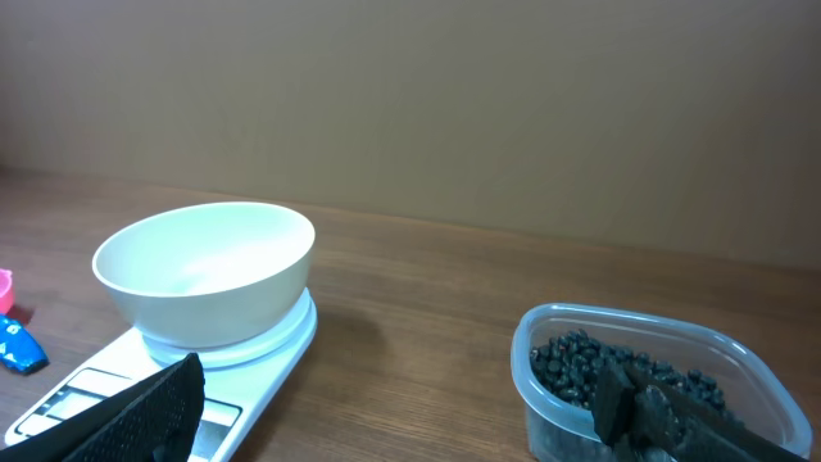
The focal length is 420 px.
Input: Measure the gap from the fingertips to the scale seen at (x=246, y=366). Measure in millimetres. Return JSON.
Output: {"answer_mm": 269}
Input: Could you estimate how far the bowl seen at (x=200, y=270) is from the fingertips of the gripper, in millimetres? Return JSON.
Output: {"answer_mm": 368}
